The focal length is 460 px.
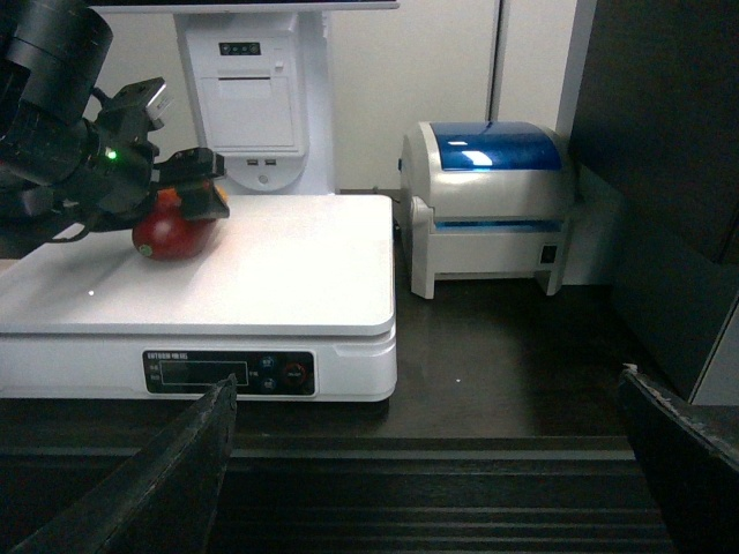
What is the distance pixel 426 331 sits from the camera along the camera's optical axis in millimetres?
488

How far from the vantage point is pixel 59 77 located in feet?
0.883

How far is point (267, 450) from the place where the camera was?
1.209ft

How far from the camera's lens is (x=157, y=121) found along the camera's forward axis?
37.6cm

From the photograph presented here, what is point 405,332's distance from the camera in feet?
1.602

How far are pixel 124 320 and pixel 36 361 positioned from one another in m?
0.082

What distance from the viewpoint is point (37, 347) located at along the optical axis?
1.170ft

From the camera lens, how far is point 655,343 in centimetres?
44.2

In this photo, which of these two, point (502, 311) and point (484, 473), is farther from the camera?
point (502, 311)

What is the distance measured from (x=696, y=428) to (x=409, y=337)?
0.404m

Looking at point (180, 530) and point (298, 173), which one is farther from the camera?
point (298, 173)

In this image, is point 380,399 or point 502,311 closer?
point 380,399

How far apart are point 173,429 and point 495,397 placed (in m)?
0.357

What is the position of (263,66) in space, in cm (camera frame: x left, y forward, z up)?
(13.2, 54.7, 25.7)

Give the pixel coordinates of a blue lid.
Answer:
(497, 148)

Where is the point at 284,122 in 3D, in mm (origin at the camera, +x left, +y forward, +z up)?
(114, 580, 202)

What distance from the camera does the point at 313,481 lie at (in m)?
0.384

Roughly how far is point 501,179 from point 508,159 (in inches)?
0.89
